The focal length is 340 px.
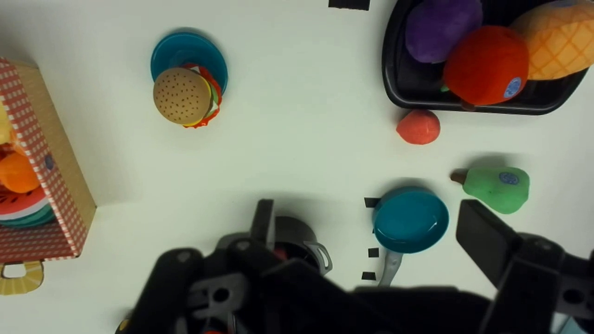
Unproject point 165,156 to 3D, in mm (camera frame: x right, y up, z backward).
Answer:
(-195, 17, -502)

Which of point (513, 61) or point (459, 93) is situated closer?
point (513, 61)

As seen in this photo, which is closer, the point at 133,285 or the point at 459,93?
the point at 459,93

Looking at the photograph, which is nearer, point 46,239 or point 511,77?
point 511,77

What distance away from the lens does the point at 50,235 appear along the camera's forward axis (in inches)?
19.52

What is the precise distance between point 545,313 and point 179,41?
0.461 meters

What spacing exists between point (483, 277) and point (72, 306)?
754 mm

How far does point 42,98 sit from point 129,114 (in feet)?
0.344

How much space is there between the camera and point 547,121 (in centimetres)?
47.9

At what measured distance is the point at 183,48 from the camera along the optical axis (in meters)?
0.444

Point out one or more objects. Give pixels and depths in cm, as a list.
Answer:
- burger [183,97]: 40.7 cm
- pot [297,227]: 51.4 cm

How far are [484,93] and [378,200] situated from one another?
0.239 metres

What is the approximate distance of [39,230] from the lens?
50.5 centimetres

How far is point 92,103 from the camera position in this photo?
1.536ft

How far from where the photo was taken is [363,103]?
471 mm

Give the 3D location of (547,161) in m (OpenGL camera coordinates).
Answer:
(0.371, 0.010, -0.506)

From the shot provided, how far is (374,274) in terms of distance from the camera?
60.8cm

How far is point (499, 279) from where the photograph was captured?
0.416 ft
